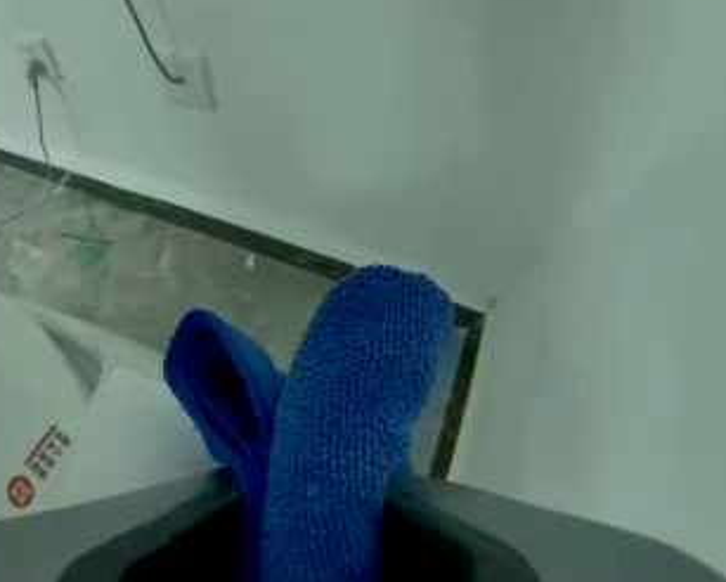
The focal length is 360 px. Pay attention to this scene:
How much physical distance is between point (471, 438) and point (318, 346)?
1.885 ft

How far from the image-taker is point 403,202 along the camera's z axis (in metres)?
0.57

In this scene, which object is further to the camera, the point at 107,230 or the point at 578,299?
the point at 107,230

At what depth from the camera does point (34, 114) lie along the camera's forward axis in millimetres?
563

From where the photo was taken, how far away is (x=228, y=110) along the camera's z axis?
484 mm

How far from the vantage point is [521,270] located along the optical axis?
0.61 metres

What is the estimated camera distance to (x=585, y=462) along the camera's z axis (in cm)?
32.4

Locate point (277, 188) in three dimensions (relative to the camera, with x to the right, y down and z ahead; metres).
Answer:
(-0.147, -0.183, 0.606)

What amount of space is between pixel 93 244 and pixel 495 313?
3.050 ft

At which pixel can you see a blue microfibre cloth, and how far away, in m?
(344, 479), 0.077 m

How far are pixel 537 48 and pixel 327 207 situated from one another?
401 millimetres

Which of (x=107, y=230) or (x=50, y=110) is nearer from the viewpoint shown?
(x=50, y=110)

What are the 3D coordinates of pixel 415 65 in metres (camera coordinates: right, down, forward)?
(0.065, -0.256, 0.373)

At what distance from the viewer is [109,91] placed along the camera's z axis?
19.06 inches

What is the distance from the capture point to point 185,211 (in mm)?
729

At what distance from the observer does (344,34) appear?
35.8 centimetres

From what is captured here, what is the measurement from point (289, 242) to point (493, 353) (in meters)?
0.45

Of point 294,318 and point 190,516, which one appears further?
point 294,318
